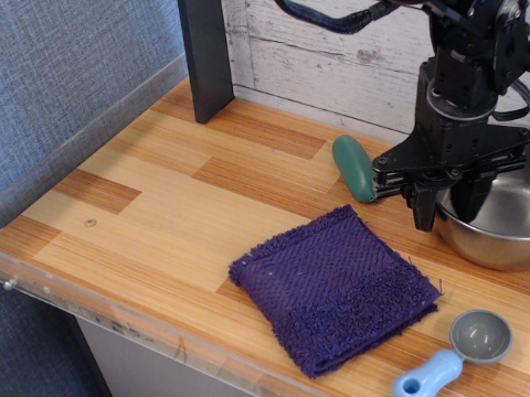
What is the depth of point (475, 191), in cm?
42.9
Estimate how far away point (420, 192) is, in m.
0.416
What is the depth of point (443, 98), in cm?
37.3
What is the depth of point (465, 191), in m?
0.445
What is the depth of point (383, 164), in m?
0.404
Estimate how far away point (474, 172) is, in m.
0.425
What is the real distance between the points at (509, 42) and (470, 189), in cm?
12.2
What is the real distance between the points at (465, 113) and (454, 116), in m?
0.006
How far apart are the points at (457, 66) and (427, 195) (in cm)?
9.4
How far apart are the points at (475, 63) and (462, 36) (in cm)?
2.0
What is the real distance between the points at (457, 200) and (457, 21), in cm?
13.5
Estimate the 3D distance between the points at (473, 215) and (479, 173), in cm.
3.9
